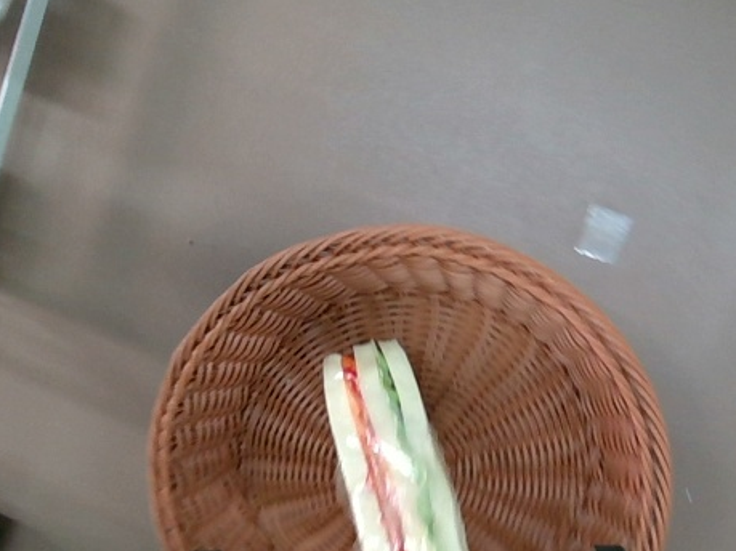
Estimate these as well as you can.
With x increasing rightward, is the step dx from the basket at column 574, row 401 to the image centre positive?

No

Were the basket at column 574, row 401 exchanged with an item placed at the very middle of the picture, in which direction, left or right, would the basket at column 574, row 401 be carried?

Left

